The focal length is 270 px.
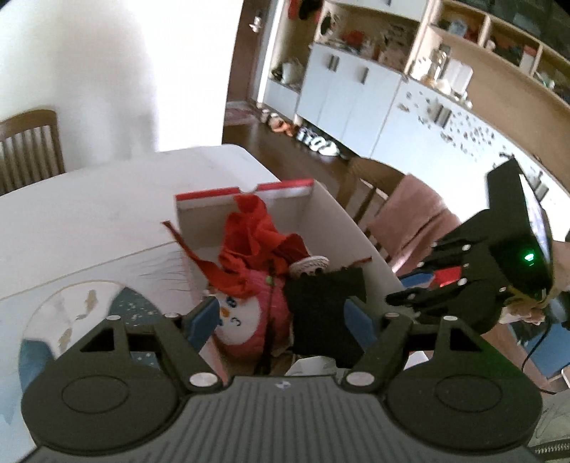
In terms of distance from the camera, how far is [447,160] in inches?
56.50

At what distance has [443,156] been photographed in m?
1.449

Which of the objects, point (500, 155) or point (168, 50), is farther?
point (500, 155)

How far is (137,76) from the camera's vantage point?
0.859 m

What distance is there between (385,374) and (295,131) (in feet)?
8.712

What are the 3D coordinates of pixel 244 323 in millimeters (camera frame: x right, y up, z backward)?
(-37, -84, -251)

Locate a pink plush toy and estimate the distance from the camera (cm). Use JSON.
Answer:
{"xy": [257, 306], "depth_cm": 25.6}

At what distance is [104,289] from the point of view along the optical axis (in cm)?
30.1

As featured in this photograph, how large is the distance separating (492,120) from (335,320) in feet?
6.248

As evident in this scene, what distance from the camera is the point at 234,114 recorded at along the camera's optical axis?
2.577 meters

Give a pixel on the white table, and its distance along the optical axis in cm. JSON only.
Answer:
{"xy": [89, 214], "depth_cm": 38.2}

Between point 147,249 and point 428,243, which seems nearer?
point 147,249

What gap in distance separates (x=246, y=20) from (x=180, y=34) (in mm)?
1864

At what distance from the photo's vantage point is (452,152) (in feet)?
4.537

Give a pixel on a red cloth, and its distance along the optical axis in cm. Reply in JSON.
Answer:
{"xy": [257, 235], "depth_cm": 29.7}

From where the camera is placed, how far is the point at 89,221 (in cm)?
37.1

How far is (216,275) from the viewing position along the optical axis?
278 mm

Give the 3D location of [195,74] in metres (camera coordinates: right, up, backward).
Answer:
(-0.402, 0.753, -1.018)

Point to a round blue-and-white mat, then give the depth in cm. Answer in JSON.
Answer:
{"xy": [71, 313], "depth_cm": 26.0}

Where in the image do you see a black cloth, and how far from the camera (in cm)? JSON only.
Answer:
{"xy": [321, 313], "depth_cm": 26.2}

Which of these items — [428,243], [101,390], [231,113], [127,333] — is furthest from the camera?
[231,113]

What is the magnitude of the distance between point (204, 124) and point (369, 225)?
3.274ft
